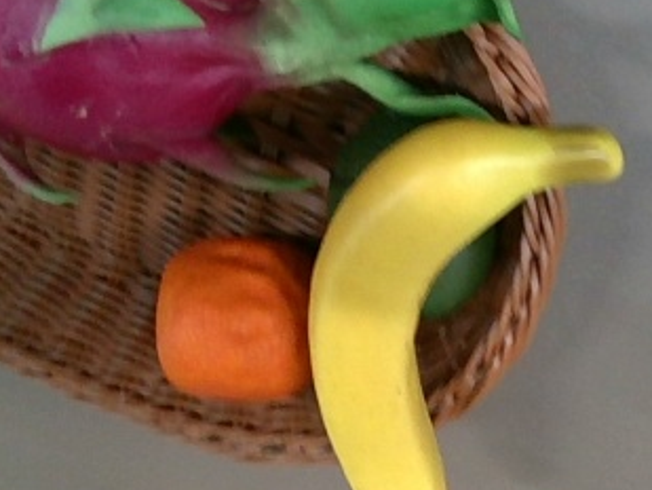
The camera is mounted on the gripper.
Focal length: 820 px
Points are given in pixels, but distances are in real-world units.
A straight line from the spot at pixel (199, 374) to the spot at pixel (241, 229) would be 7.8 cm long.
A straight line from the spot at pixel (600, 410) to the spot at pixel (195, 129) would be 24.2 cm long.
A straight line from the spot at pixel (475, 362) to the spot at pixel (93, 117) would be 16.4 cm long.
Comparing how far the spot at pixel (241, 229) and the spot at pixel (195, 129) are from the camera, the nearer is the spot at pixel (195, 129).
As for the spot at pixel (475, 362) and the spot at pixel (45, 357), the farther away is the spot at pixel (45, 357).
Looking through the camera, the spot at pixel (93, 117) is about 26.6 cm away.
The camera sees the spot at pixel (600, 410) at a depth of 39.0 cm.
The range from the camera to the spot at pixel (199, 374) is 33.0 cm.
